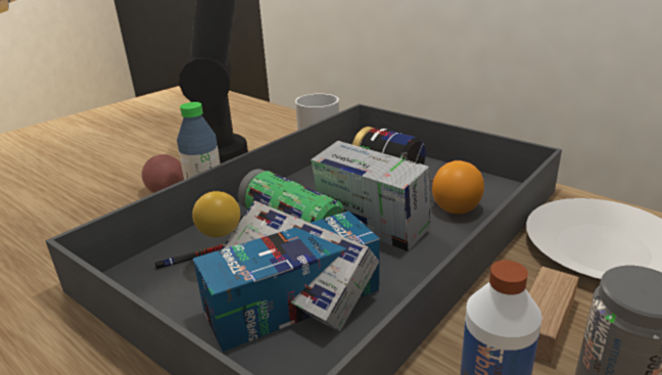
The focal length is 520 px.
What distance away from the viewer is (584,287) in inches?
23.96

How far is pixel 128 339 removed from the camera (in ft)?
1.88

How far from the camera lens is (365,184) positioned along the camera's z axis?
2.220 feet

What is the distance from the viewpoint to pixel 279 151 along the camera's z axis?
877 millimetres

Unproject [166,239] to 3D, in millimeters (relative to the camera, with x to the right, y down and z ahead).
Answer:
(-231, 73, 748)

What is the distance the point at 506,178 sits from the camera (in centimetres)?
86.5

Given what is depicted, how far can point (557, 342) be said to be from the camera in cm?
52.3

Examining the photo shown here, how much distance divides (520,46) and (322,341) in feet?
2.65

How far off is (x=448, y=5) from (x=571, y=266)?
2.421 ft

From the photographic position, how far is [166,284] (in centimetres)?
65.6

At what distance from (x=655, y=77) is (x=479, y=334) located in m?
0.76

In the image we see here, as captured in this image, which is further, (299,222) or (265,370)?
(299,222)

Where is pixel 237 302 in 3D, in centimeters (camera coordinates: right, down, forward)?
(-9.4, 11.6, 53.1)

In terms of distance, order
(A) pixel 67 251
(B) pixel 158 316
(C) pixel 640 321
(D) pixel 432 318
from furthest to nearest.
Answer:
(A) pixel 67 251
(D) pixel 432 318
(B) pixel 158 316
(C) pixel 640 321

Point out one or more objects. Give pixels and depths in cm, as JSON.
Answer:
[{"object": "ball", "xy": [216, 214], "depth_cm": 62.2}, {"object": "box", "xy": [272, 278], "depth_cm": 53.9}, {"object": "block", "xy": [553, 308], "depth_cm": 53.1}, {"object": "bottle", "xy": [500, 343], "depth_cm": 41.8}]

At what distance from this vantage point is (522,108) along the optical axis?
1.12m

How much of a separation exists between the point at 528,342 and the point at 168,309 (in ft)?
1.32
